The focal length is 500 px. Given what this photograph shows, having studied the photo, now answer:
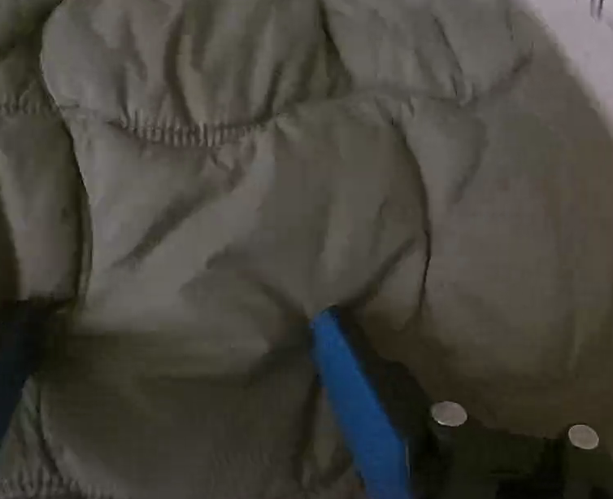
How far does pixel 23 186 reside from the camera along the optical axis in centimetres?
9.8

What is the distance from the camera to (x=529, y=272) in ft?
0.415

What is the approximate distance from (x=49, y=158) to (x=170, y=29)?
0.171 feet

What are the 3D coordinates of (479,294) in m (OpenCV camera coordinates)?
(0.045, 0.012, 0.122)

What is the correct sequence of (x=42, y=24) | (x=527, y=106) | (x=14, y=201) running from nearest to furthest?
(x=14, y=201) < (x=42, y=24) < (x=527, y=106)

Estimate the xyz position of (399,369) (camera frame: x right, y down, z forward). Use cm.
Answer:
(1.9, 2.4, 9.7)

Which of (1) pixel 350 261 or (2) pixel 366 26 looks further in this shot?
(2) pixel 366 26

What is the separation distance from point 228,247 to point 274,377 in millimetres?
31

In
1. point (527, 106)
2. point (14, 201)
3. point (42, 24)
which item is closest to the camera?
point (14, 201)

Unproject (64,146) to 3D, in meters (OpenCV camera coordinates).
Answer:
(-0.056, -0.024, 0.105)

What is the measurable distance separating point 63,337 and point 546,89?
17.2 centimetres

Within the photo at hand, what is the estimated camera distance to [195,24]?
0.130 meters

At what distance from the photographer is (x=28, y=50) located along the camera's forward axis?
112 mm

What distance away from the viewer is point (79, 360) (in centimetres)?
9.7

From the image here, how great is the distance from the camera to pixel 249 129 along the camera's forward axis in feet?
0.404

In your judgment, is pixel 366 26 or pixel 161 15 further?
pixel 366 26

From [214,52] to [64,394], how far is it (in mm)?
95

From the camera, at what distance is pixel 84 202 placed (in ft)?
0.346

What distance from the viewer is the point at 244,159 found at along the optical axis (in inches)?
4.77

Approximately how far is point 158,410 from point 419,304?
0.065 metres

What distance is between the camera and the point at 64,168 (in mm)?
104

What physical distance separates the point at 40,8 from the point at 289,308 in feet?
0.370
